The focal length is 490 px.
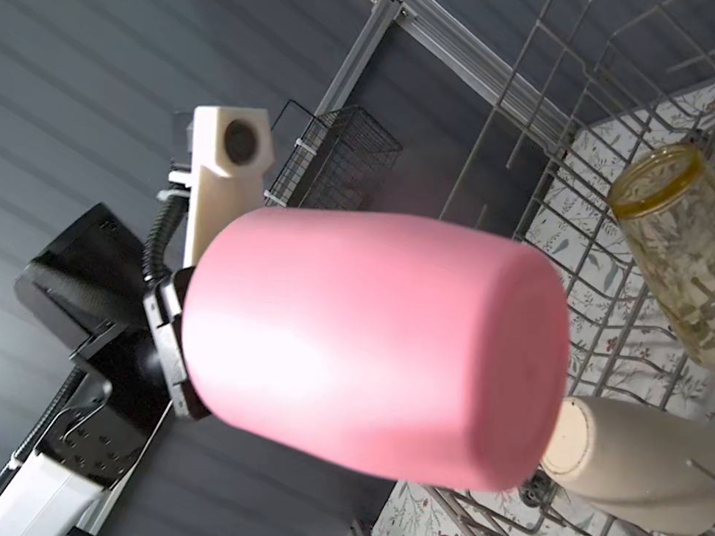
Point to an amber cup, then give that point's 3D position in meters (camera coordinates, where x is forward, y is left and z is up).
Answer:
(705, 263), at (0.302, -0.222, 0.003)

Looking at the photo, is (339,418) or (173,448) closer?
(339,418)

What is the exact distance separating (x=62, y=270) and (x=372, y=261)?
0.702ft

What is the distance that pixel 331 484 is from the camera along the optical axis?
817 millimetres

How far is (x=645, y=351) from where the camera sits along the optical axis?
18.29 inches

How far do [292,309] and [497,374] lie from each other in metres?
0.06

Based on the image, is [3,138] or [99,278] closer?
[99,278]

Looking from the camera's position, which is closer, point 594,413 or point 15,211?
point 594,413

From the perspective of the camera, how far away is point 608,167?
690mm

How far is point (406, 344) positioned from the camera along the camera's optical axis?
0.12 m

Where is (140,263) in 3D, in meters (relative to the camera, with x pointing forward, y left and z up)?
(0.297, 0.126, 0.002)

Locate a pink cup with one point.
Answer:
(367,355)

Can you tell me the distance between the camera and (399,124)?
2.731 feet

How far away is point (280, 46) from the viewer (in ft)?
2.57

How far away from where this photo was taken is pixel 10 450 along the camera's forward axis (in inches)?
27.88

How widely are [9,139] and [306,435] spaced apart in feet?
2.46

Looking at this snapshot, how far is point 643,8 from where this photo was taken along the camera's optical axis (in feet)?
1.94

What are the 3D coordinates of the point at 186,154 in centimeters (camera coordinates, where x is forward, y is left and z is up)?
(25.1, 8.3, 5.1)

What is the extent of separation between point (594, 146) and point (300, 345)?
760mm
